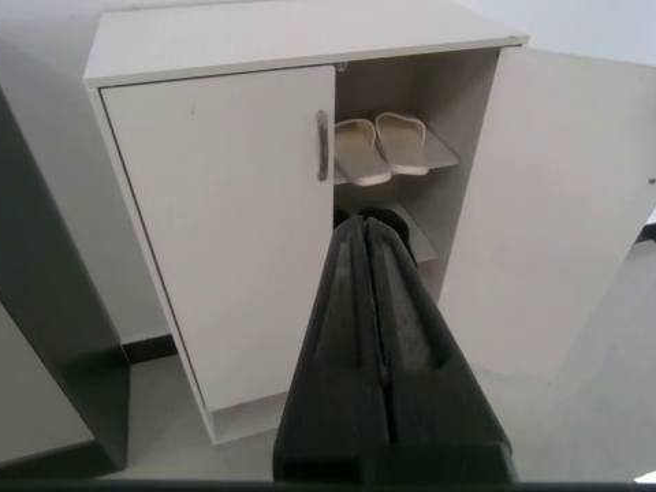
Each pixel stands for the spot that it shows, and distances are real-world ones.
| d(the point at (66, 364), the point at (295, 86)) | 565 mm |
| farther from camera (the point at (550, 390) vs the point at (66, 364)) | the point at (550, 390) |
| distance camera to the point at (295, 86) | 509 mm |
